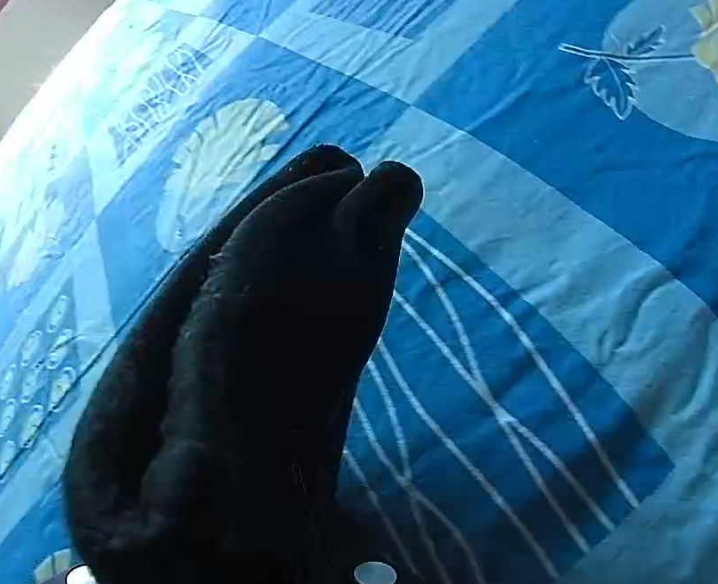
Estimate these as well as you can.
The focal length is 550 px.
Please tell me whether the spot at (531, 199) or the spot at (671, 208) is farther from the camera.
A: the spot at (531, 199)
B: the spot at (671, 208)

A: the spot at (531, 199)

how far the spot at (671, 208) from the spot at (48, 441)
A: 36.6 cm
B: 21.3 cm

A: 36.6 cm

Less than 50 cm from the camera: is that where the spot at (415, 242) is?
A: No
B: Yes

B: Yes

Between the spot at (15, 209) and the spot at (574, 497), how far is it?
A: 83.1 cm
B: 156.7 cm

A: 83.1 cm

